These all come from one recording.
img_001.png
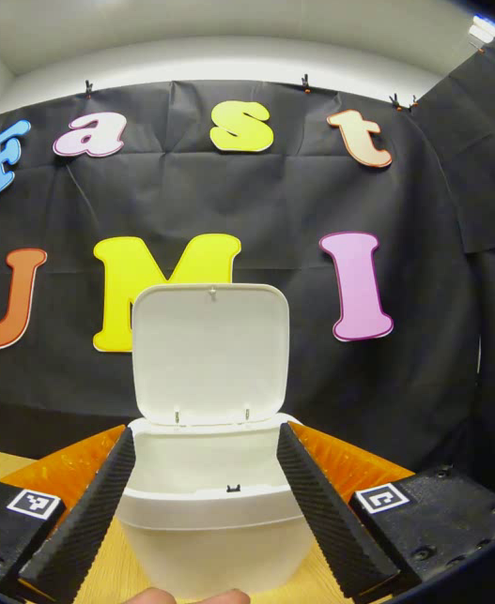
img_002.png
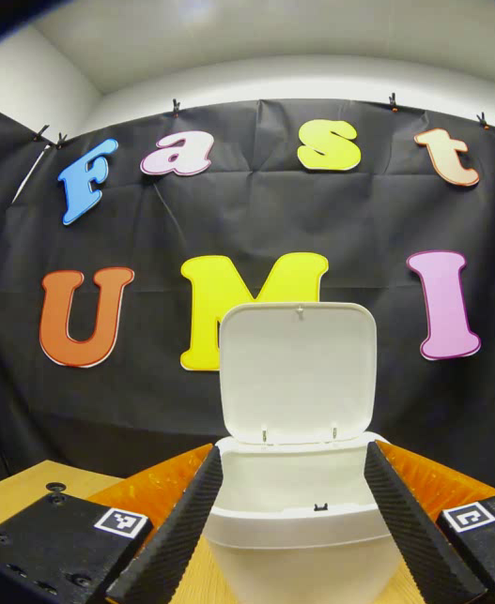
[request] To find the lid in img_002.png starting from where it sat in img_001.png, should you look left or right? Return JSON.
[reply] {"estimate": "right"}
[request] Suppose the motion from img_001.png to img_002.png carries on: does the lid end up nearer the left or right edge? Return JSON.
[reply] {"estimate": "right"}
